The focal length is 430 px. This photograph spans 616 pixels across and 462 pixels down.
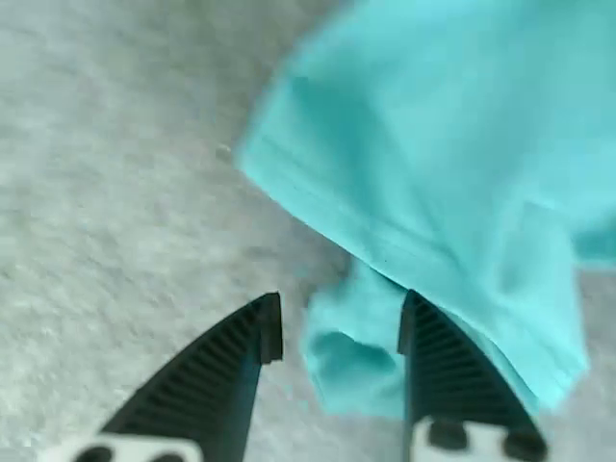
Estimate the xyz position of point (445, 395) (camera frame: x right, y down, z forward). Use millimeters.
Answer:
(28, 33, 88)

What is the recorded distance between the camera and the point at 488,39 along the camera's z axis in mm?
154

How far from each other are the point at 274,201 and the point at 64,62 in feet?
0.332

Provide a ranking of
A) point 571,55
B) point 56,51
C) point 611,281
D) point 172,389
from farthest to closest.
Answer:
point 611,281 > point 56,51 > point 571,55 > point 172,389

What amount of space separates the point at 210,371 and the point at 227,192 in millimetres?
104

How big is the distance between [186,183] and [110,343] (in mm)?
92

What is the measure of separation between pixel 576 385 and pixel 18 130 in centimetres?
28.1

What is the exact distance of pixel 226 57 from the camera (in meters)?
0.172

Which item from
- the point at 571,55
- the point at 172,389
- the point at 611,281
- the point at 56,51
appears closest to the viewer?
the point at 172,389

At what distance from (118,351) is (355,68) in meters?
0.172

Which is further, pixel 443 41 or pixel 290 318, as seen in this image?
pixel 290 318

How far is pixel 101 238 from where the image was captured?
198 mm

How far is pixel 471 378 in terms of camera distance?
9.2 centimetres

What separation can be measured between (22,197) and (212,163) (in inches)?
3.45

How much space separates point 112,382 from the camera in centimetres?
22.2

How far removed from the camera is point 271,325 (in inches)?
4.75

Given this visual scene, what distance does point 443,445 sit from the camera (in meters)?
0.073

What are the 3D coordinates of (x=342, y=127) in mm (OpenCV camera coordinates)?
(14, -39, 164)

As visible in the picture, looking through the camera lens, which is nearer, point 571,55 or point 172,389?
point 172,389

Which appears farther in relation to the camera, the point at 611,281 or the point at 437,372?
the point at 611,281

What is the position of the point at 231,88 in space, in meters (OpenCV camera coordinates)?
(-0.030, -0.058, 0.176)

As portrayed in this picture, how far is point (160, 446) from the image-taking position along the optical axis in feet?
0.243

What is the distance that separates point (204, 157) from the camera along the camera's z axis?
185 millimetres
